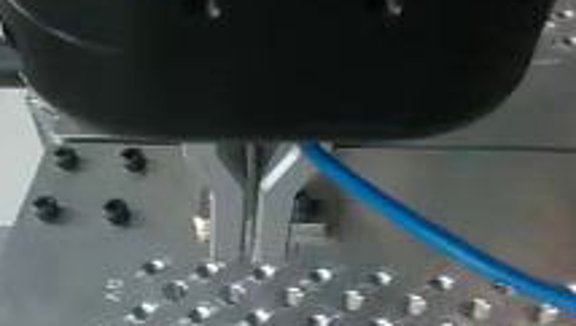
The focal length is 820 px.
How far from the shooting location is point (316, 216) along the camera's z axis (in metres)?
0.302

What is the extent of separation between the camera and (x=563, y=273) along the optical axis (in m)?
0.284

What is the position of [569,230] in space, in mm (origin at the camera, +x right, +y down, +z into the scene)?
(97, 24, 298)

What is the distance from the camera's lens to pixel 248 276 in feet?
0.948

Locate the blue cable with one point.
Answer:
(466,259)

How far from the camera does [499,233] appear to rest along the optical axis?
0.298m

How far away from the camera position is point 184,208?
1.042 ft

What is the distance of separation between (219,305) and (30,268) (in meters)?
0.076

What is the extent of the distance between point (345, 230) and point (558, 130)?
0.320 feet

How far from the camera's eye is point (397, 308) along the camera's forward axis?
10.87 inches

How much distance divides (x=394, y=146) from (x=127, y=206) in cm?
10.9

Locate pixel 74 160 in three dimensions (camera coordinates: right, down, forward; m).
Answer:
(-0.091, -0.001, 0.340)

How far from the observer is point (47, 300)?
28.7 cm

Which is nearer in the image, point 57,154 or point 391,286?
point 391,286

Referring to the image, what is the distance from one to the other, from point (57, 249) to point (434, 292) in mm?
139

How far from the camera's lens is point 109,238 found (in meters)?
0.308
